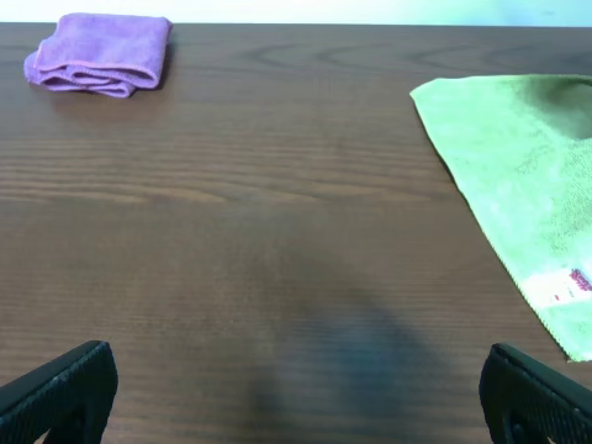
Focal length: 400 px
Operator: Along the horizontal axis of the image, is the white tag at (561,287) left or right of the purple cloth at (99,56)?
A) right
B) left
Robot: A)
Operator: Up or down: where is the white tag at (561,287) in the image relative to the purple cloth at (99,56)?
A) down
B) up
Robot: A)
Operator: From the camera's point of view, does the white tag at (561,287) need to move closer or farther to get to the purple cloth at (99,56)?
A) farther
B) closer
Robot: A)
